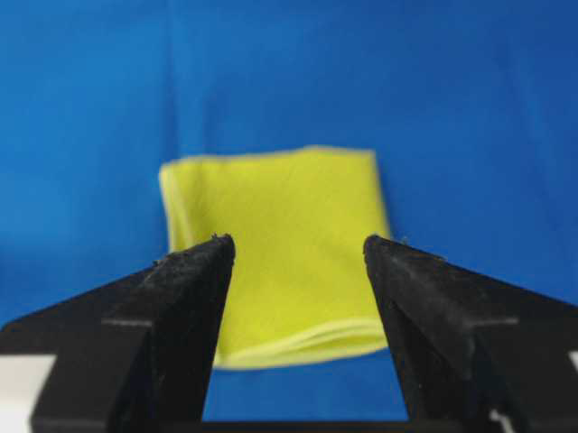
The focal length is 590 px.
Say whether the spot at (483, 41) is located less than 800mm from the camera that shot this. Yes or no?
yes
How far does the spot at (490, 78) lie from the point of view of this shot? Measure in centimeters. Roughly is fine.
49cm
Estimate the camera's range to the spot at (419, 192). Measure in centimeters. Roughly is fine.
44cm
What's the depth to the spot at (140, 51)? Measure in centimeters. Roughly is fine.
48cm
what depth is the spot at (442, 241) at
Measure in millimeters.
426mm
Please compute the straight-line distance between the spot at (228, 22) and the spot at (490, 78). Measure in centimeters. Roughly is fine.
23cm
